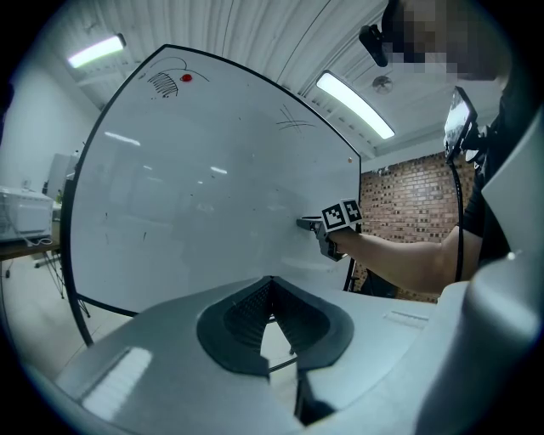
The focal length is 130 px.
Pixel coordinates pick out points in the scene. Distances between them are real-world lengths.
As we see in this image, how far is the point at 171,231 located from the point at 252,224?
21.0 cm

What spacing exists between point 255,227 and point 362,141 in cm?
258.1

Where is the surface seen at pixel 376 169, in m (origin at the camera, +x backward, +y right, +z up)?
(-1.883, 1.891, 0.847)

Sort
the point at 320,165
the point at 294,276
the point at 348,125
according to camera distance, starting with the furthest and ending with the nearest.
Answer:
the point at 348,125 → the point at 320,165 → the point at 294,276

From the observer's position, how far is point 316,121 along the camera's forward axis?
1.649ft

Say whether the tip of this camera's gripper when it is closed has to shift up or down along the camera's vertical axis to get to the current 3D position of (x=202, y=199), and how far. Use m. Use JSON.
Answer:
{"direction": "up", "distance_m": 0.095}

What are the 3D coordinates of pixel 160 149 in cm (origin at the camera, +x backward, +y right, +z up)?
(-23.4, -27.2, 16.2)

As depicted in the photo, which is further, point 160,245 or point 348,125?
point 348,125

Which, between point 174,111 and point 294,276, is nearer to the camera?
point 174,111

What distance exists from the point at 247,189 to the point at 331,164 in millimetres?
431

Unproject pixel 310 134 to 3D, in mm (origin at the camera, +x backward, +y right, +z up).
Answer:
(-481, 165, 347)

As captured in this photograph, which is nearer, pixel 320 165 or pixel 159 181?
pixel 159 181

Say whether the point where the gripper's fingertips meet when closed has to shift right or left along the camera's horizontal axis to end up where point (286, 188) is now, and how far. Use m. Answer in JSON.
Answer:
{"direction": "right", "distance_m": 0.042}

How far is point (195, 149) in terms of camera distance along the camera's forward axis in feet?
0.915

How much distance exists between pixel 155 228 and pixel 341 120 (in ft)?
8.104

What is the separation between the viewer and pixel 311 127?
48.5 centimetres

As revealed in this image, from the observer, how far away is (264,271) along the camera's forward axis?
0.386m

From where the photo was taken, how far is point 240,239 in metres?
0.348

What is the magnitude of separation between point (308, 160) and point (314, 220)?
0.258 meters

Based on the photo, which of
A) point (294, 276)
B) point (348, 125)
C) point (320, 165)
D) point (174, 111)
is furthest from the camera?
point (348, 125)

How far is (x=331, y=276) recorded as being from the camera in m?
0.575

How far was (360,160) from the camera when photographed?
2.405ft

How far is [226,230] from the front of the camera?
0.328m

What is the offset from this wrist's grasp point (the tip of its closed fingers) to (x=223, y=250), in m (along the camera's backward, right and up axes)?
(-0.214, -0.135, -0.038)

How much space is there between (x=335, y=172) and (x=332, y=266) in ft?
1.517

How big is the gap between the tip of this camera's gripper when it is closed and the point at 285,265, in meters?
0.339

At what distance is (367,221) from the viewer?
1.923 metres
